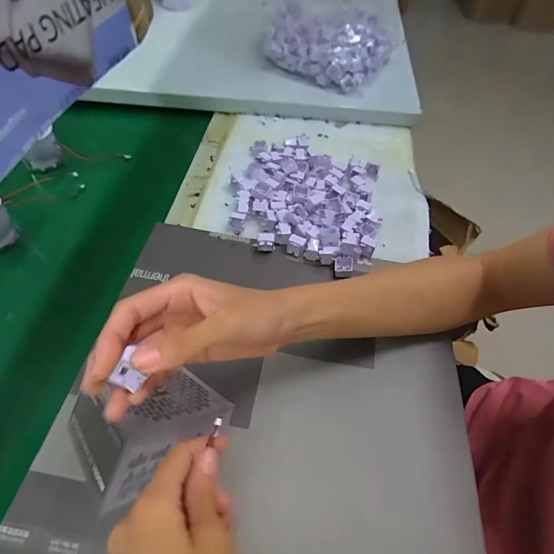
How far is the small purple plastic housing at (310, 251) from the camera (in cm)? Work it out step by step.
Endpoints: (312, 238), (312, 261)
Physical span ≈ 2.8 cm
Span in the image = 261 - 238 = 23 px
Focal length ≈ 360 px
Depth = focal length * physical span / span in the image = 360 * 2.8 / 23 = 43.8 cm
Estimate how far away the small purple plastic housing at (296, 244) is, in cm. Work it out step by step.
Endpoints: (300, 235), (293, 256)
Physical span ≈ 2.6 cm
Span in the image = sqrt((300 - 293)^2 + (256 - 235)^2) = 22 px
Depth = focal length * physical span / span in the image = 360 * 2.6 / 22 = 42.5 cm
